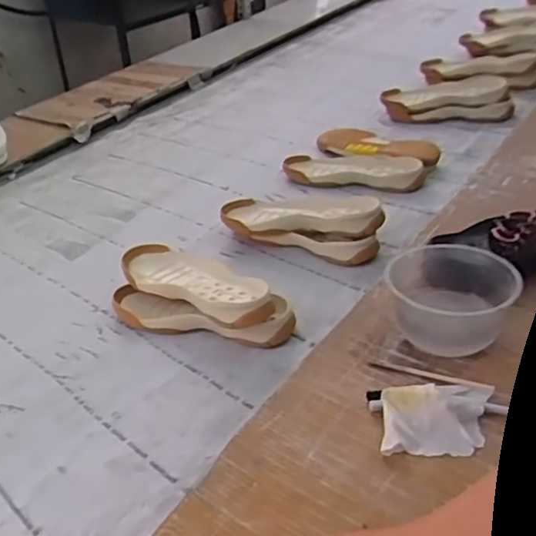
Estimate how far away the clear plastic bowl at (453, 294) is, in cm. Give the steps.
Edges: (385, 283), (523, 283)
Actual size ≈ 15.6 cm
Size in the image = 523 - 385 = 138 px
Focal length ≈ 620 px
Depth = focal length · actual size / size in the image = 620 · 15.6 / 138 = 70.1 cm
